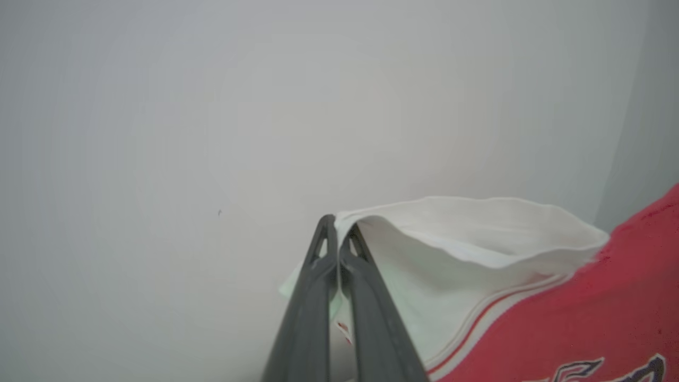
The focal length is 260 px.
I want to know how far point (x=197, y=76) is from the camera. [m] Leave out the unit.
0.330
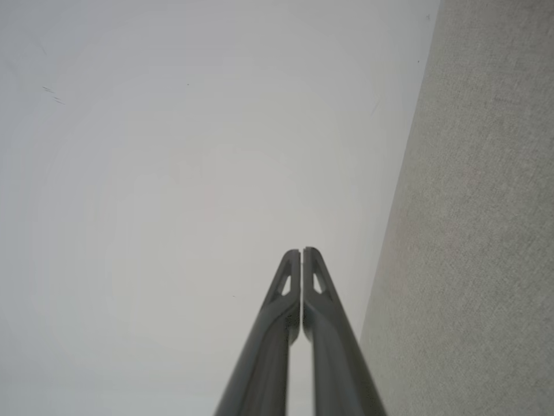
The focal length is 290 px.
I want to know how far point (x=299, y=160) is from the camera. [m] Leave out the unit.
0.582
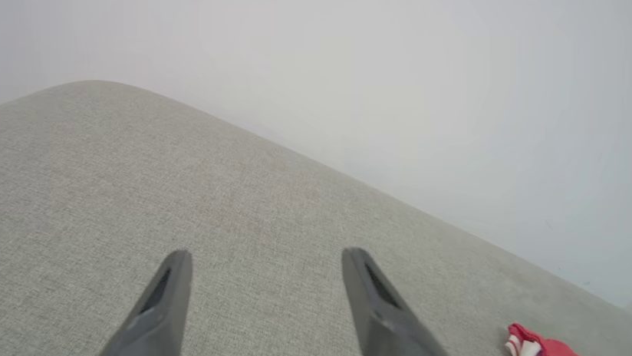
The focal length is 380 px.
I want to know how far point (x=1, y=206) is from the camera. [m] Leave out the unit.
0.221
